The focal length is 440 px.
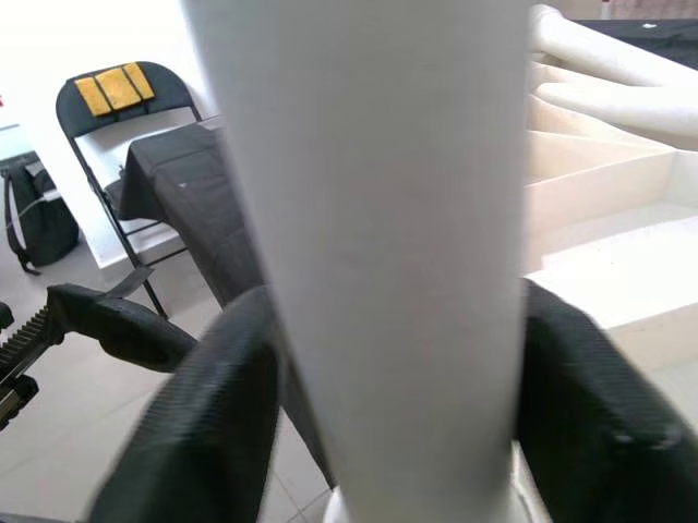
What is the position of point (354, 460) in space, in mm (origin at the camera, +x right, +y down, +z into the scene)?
(0, 34, 74)

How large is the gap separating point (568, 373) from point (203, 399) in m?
0.051

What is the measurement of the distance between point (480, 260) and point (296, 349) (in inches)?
1.25

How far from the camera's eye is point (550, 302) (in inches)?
2.84

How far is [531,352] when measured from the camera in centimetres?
6.9

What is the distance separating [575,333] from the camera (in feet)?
0.218

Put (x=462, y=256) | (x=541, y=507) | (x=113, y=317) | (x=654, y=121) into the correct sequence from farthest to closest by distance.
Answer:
(x=654, y=121) → (x=113, y=317) → (x=541, y=507) → (x=462, y=256)

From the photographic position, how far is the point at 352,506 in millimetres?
83

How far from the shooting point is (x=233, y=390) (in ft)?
0.214

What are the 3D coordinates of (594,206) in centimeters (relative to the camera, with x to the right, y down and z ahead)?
(15.2, -3.2, 27.7)

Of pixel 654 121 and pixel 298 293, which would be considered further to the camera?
pixel 654 121

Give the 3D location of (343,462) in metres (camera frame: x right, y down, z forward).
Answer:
(-0.002, 0.036, 0.077)

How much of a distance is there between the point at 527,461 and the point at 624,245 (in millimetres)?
215

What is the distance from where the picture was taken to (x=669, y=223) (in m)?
0.258

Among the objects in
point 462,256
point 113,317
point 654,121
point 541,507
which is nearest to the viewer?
point 462,256

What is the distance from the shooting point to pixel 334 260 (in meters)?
0.056

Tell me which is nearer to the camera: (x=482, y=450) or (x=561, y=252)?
(x=482, y=450)

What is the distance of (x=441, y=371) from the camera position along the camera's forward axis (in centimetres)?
6.1

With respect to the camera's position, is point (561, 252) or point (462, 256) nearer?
point (462, 256)

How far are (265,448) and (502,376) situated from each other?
4.0 centimetres

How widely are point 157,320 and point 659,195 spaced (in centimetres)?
30.2

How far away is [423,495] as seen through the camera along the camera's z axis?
0.074 meters
